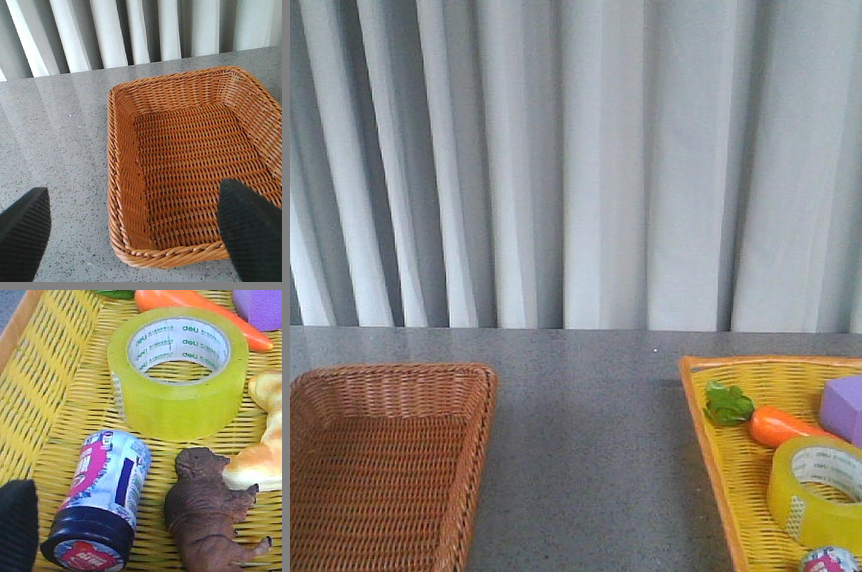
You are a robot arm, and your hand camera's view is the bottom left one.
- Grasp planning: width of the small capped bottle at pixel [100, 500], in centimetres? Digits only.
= 4.2
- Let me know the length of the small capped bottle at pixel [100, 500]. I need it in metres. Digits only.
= 0.087
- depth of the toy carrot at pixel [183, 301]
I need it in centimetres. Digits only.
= 43.5
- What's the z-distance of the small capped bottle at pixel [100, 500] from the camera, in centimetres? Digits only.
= 26.8
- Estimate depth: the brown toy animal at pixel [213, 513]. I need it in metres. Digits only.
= 0.289
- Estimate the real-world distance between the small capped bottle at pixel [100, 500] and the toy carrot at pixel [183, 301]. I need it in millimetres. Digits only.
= 228
